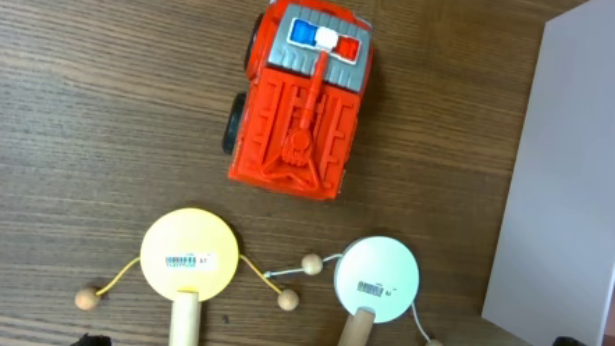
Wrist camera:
**Question:** Is the point at (242,52) at less than 20 inches from the camera?
**Answer:** yes

**Question:** Given 6 inches, is the point at (400,10) nearer the camera than that?
**Answer:** no

**Question:** What's the camera's distance to the point at (277,235)? Use a full sentence.
**Answer:** The distance between the lens and the point at (277,235) is 10.1 inches.

**Question:** Range to the point at (529,338)? Use a full sentence.
**Answer:** In camera coordinates, the point at (529,338) has a depth of 8.8 inches.

**Question:** Find the depth of the point at (579,40). Use a full sentence.
**Answer:** From the viewpoint of this photo, the point at (579,40) is 9.6 inches away.

**Question:** Tell me the distance from the camera to the point at (178,36). Use a full sentence.
**Answer:** Along the camera's viewing axis, the point at (178,36) is 9.8 inches out.

